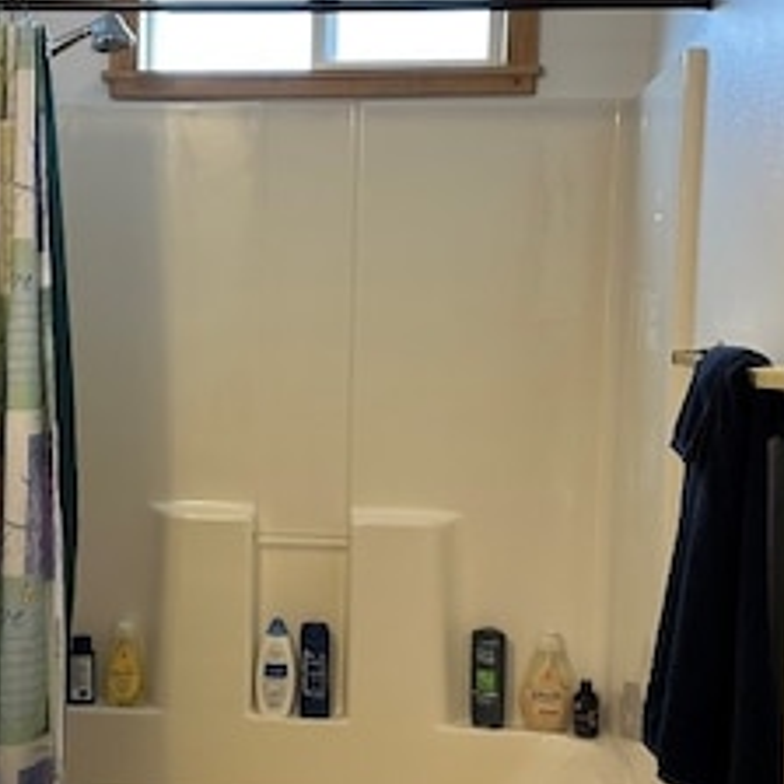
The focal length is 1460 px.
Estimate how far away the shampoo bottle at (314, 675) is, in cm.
352.2
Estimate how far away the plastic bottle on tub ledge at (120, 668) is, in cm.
354.9
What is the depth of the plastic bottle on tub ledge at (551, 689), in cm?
343.4
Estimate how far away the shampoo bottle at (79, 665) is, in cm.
356.1
